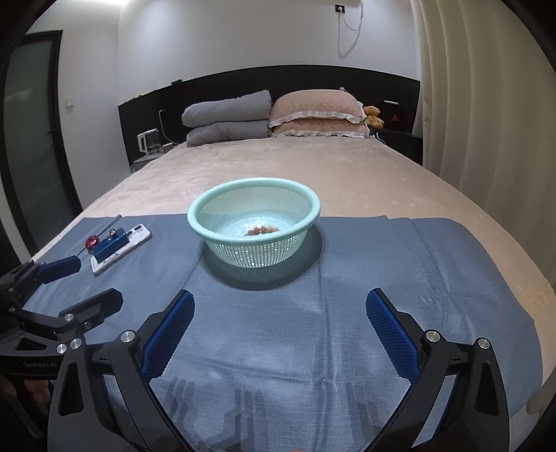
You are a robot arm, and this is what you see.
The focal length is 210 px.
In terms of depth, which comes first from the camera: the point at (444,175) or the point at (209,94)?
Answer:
The point at (444,175)
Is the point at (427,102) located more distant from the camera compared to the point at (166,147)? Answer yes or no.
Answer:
No
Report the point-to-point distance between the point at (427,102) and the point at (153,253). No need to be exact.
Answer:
1.8 m
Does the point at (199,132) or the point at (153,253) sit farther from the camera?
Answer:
The point at (199,132)
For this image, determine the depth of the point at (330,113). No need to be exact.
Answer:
1.2 m
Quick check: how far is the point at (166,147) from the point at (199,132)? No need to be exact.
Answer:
0.4 m
